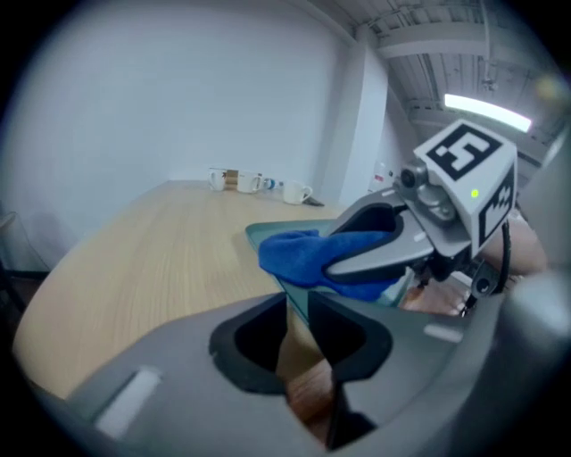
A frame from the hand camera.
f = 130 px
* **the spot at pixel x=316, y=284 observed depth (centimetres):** 13.0
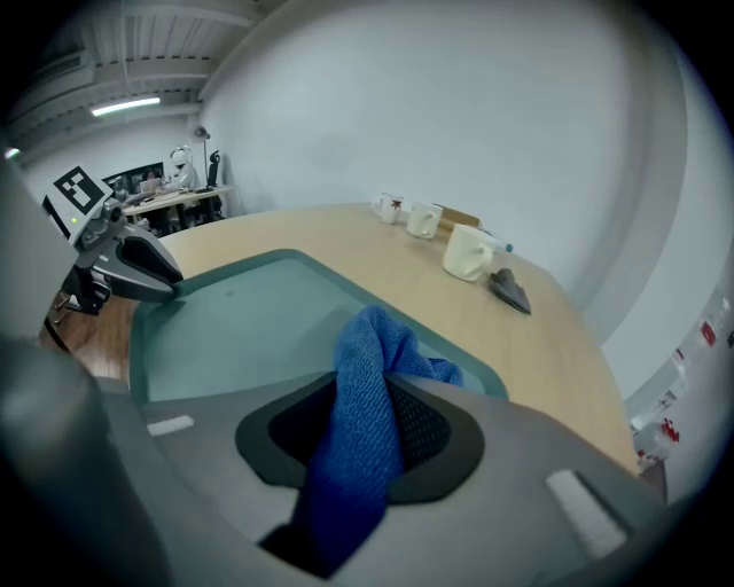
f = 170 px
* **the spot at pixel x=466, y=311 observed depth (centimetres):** 22.1
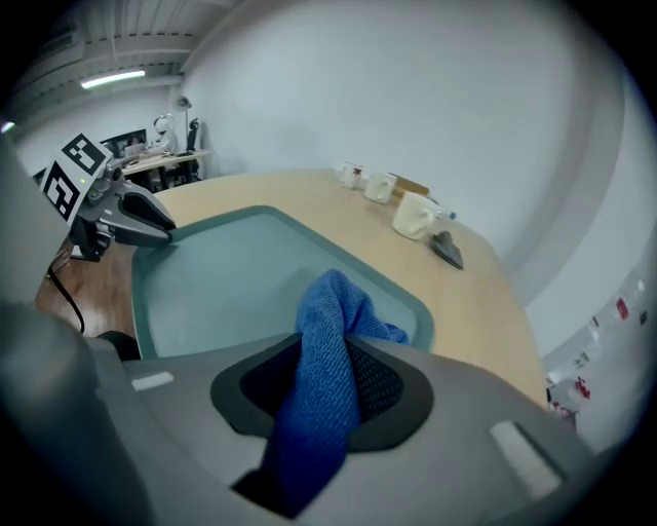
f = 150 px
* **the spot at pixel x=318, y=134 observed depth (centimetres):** 84.8
